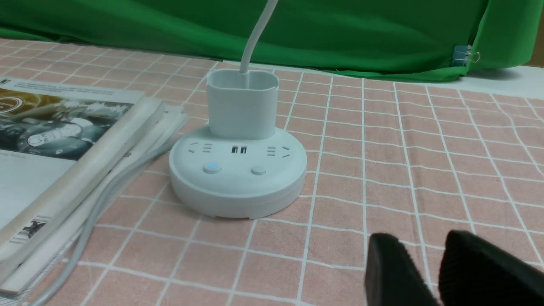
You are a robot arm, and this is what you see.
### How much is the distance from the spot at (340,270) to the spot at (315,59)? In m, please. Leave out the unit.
0.419

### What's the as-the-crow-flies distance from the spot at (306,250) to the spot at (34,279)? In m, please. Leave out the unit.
0.200

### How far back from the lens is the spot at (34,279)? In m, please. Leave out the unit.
0.274

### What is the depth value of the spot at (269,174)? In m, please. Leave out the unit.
0.347

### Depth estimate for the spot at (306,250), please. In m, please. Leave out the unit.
0.315

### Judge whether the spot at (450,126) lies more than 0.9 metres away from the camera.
no

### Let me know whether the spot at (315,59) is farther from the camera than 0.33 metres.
yes

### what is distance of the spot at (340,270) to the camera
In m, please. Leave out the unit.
0.300

